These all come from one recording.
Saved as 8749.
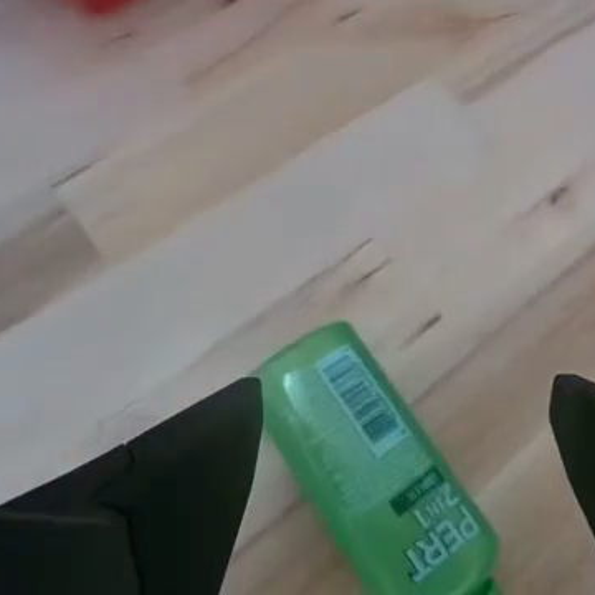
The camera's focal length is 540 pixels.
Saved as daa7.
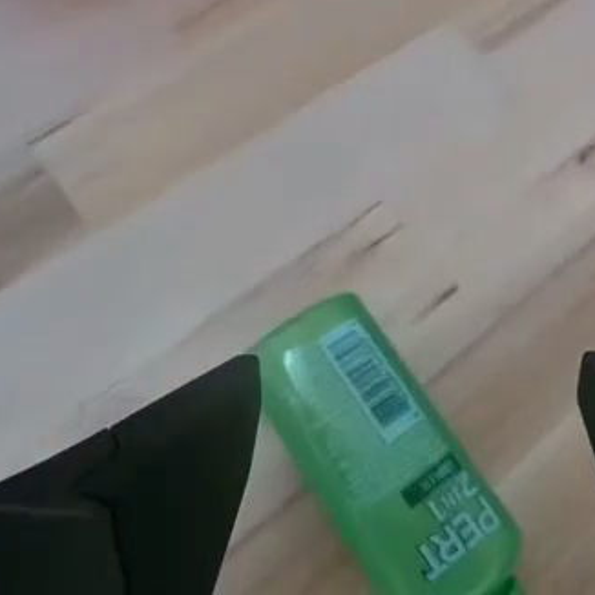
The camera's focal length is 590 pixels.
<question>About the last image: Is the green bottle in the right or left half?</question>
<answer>right</answer>
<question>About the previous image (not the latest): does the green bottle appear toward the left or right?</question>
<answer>right</answer>
